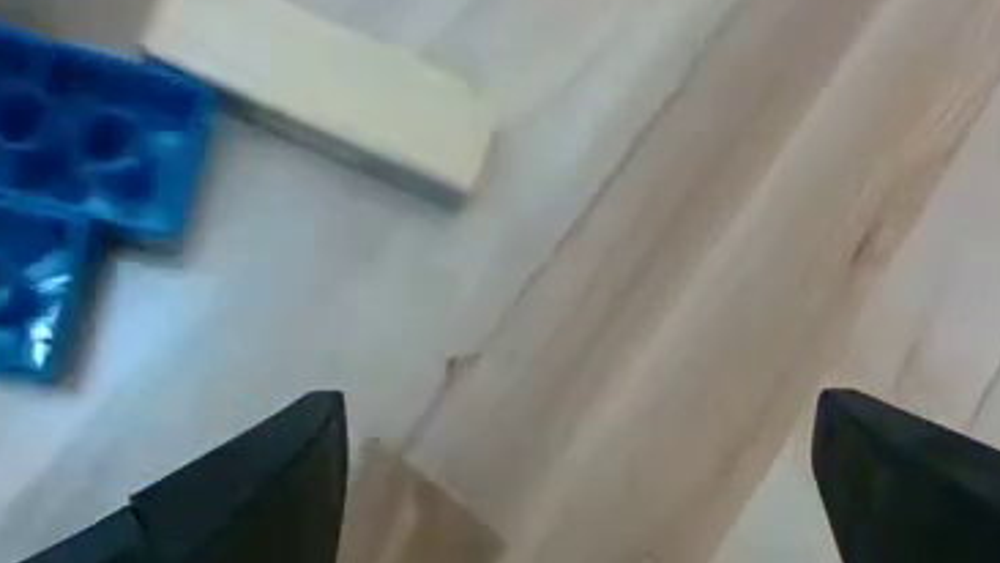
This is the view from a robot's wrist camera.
Q1. Teleop here, how wide is the light wood block so I can set the jaws?
A1. 2.7 cm

Q2. What is the real-world size of the light wood block at its longest?
A2. 7.6 cm

Q3. How far does the camera sit from the light wood block?
A3. 19.1 cm

